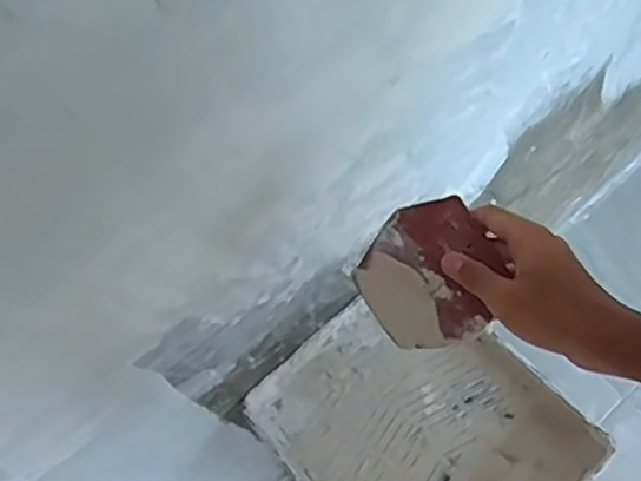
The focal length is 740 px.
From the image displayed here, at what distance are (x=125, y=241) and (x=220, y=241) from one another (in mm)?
101

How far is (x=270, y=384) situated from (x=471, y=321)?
0.46m

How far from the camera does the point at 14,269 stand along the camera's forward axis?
49.5cm

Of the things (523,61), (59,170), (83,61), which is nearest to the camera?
(83,61)

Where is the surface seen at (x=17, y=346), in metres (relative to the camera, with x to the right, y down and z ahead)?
(-0.205, 0.074, 0.546)

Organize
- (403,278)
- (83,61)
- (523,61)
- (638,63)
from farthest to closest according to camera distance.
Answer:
(638,63)
(523,61)
(403,278)
(83,61)

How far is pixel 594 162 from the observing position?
4.084 feet

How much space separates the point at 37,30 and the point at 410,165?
427 mm

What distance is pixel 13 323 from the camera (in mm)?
527

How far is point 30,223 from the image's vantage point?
0.48 m

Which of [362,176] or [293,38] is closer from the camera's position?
[293,38]

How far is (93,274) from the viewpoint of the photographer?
21.86 inches

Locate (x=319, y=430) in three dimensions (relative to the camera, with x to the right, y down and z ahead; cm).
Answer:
(0.1, 22.5, 87.6)

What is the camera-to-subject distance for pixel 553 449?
0.80 metres

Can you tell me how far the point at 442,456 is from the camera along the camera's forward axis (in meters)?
0.83

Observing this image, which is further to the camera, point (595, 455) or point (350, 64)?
point (595, 455)

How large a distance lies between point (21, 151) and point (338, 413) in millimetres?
547

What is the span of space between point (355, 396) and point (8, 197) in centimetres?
52.9

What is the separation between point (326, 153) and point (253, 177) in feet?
0.24

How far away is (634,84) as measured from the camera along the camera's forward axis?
3.483 ft

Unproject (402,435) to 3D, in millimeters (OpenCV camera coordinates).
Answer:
(96, 229, 853)

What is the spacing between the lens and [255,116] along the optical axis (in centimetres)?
53.9

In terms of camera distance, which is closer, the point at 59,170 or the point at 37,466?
the point at 59,170
